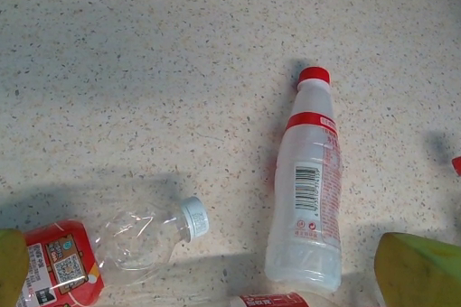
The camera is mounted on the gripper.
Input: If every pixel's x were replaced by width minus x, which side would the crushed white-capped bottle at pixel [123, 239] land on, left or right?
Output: Right
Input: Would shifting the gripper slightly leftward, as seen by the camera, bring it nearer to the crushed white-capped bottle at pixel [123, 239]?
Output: Yes
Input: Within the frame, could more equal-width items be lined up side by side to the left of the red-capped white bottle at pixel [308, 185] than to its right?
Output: Yes
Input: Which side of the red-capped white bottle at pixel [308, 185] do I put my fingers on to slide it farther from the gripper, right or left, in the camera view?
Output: Left
